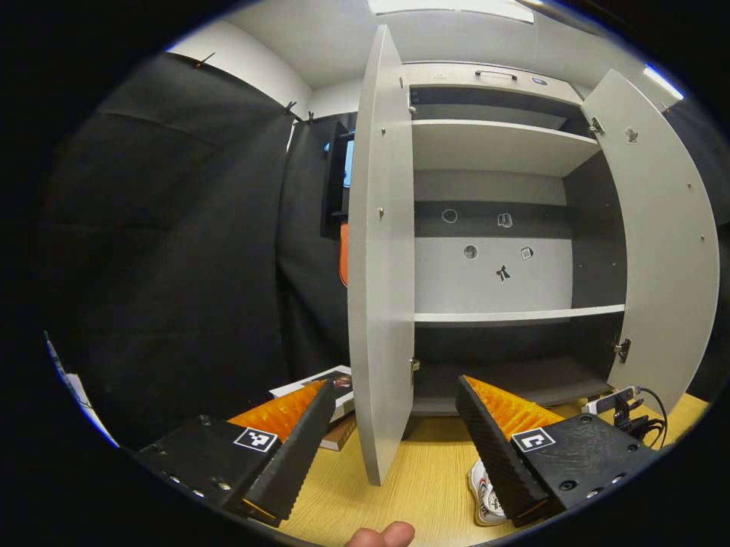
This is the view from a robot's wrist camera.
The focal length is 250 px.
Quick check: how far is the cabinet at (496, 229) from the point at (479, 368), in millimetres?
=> About 434 mm.
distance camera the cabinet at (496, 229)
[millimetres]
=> The cabinet at (496, 229) sits about 591 mm away.
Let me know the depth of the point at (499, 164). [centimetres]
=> Roughly 54.5 cm from the viewpoint.
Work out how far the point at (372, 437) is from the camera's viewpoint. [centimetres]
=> The point at (372, 437) sits about 15.9 cm away.
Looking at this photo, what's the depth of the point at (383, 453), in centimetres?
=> Estimated at 18.1 cm.
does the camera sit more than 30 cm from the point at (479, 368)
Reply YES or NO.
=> YES.
